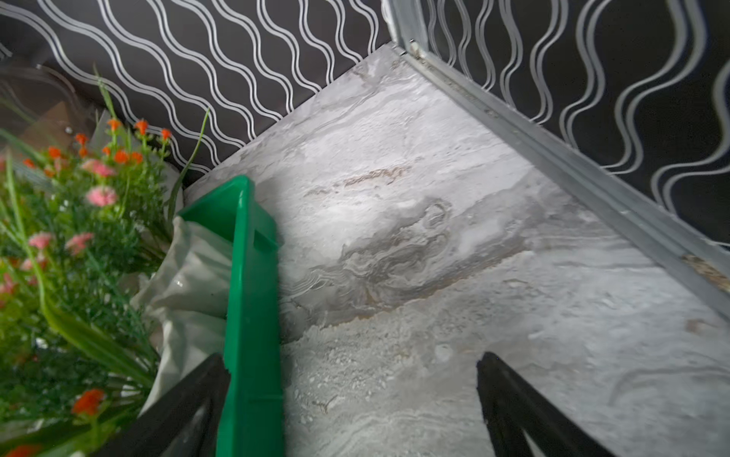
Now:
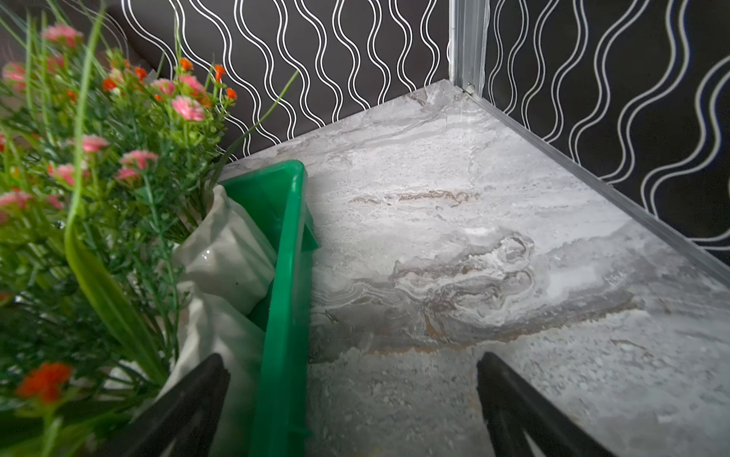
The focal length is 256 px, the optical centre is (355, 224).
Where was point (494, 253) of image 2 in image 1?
[420, 221]
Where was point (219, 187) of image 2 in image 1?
[177, 219]
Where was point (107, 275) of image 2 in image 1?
[86, 326]
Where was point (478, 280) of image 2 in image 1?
[406, 249]
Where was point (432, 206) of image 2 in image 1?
[371, 187]
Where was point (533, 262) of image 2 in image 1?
[450, 224]
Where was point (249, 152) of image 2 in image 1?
[218, 161]
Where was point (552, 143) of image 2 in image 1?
[491, 90]
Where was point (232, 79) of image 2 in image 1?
[180, 97]
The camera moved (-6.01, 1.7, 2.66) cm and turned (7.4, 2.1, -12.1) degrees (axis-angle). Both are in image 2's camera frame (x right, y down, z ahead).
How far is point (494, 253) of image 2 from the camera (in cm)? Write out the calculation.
Same point in image 1: (420, 221)
Lens distortion: small
Corrected for the turn = (420, 221) rotated by (-7.4, -2.1, 12.1) degrees = (406, 267)
Shift in x = 406 - 494 = -88 px
Pixels from centre = 406 - 355 = 51 px
Depth = (focal length * move right - pixels from centre * move ahead) / shift = (256 * (-6.01) - 51 * 2.66) / (-88) = (-1538.56 - 135.66) / (-88) = -1674.22 / (-88) = 19.0 cm
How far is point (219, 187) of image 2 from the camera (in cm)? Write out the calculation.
Same point in image 1: (177, 219)
Lens distortion: small
Corrected for the turn = (177, 219) rotated by (-7.4, -2.1, 12.1) degrees = (165, 213)
Shift in x = 165 - 219 = -54 px
Pixels from centre = 165 - 355 = -190 px
Depth = (focal length * move right - pixels from centre * move ahead) / shift = (256 * (-6.01) - (-190) * 2.66) / (-54) = (-1538.56 - (-505.4)) / (-54) = -1033.16 / (-54) = 19.1 cm
